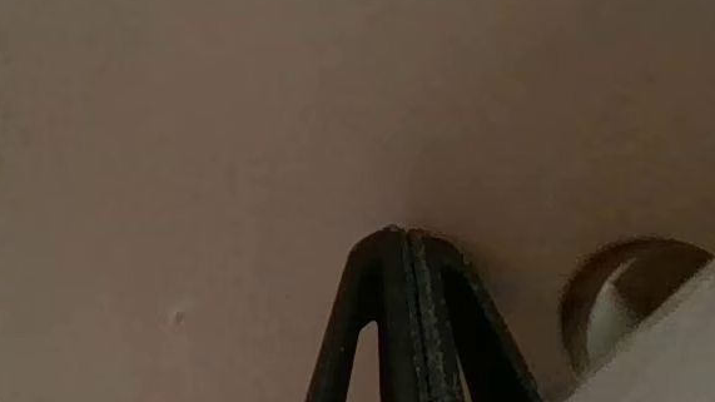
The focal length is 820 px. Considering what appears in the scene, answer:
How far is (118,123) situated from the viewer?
0.182 metres

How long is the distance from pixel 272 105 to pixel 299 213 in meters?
0.022

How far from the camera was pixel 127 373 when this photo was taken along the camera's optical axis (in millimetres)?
182

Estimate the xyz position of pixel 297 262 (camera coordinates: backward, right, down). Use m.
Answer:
(-0.165, -0.013, 0.013)

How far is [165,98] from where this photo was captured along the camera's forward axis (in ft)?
0.577

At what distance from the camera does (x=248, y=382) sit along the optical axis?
168mm

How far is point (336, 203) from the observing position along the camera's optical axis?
0.526 feet

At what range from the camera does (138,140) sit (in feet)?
0.591

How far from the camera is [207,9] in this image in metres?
0.168

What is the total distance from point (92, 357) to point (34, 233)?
35 mm

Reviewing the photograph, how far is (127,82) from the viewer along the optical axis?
180mm

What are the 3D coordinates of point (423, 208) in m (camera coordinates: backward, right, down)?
(-0.151, 0.012, 0.002)

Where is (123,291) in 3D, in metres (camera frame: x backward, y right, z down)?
(-0.186, -0.055, 0.021)

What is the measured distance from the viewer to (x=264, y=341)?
169mm
